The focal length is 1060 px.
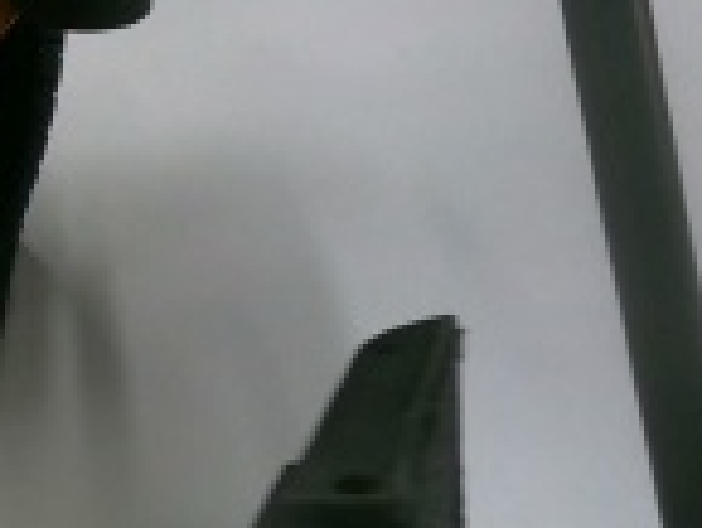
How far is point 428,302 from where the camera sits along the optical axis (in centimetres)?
27.6

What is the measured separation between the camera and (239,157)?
14.50 inches

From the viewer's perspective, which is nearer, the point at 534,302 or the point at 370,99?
the point at 534,302

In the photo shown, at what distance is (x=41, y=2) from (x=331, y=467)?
0.472 ft

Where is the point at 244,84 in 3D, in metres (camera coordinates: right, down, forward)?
(-0.037, -0.066, 0.415)

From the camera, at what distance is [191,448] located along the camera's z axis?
25.6cm

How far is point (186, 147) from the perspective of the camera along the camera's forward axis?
0.39 metres

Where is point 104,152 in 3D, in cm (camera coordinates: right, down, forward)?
(-8.4, -3.8, 39.9)

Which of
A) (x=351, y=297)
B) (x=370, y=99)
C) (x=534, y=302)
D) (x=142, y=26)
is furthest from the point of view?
(x=142, y=26)

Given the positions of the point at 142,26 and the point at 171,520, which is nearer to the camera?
the point at 171,520

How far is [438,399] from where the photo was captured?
8.8cm

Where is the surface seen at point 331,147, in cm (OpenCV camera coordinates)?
(-0.5, -3.8, 35.8)

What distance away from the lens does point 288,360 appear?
273 mm

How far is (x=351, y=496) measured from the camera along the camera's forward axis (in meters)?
0.07

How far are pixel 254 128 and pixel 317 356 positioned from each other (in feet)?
0.44

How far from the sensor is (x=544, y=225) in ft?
0.95

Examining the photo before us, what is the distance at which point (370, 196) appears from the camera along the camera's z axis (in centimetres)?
32.7

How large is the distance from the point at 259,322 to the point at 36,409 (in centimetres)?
5.9

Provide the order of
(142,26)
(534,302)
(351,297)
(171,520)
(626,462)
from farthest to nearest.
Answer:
(142,26), (351,297), (534,302), (171,520), (626,462)

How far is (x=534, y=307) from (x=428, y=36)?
0.18m

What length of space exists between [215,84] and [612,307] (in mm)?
217

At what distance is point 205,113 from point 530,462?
0.734ft

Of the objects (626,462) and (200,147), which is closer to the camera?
(626,462)
